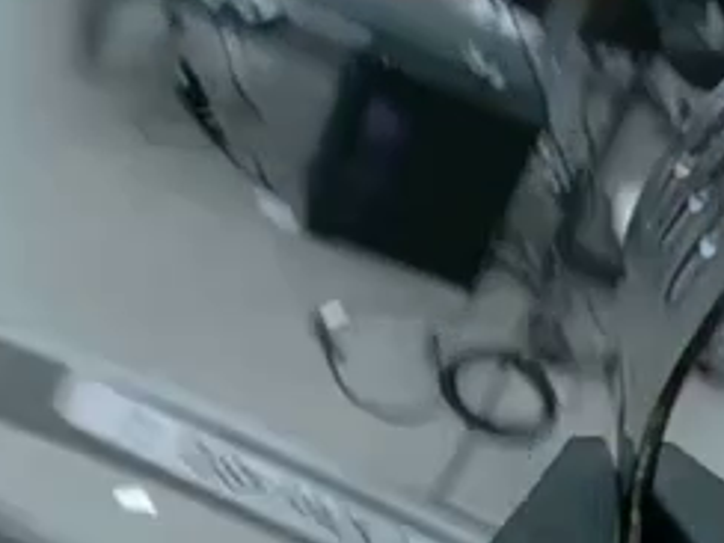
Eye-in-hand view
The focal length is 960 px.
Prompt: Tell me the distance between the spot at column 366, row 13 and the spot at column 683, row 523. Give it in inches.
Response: roughly 94.0 inches

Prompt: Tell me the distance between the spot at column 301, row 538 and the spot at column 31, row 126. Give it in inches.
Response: roughly 93.8 inches

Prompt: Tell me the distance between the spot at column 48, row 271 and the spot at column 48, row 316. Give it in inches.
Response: roughly 5.5 inches

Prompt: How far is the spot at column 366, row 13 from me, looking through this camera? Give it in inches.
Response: roughly 93.6 inches

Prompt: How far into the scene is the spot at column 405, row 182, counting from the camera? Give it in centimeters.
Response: roughly 228.8 centimeters

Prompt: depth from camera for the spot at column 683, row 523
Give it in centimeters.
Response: roughly 7.8 centimeters

